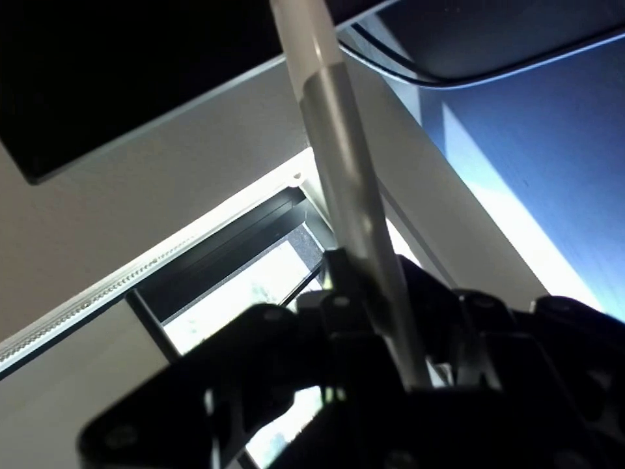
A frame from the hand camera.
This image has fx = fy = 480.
- Is the spot at pixel [216, 300] in excess of 100 centimetres from the lens?
= Nope
- Need depth of the spot at pixel [483, 55] from the camera. Report lengths in cm. Just the number.
= 47.5
- Range to the spot at pixel [460, 160] (cm)? Just the number.
= 57.1
- In this photo, does the spot at pixel [347, 139] lie less than 30 centimetres from the point the shot was taken from?
= Yep
- Report the depth value at the spot at pixel [346, 277]. Report lengths in cm. Just the number.
= 14.5
- Which one is deeper in the image, the spot at pixel [506, 83] or the spot at pixel [484, 208]?
= spot at pixel [484, 208]
- How far is the spot at pixel [216, 300] located from the spot at pixel [347, 139] (cm)? Just the number.
= 60.5
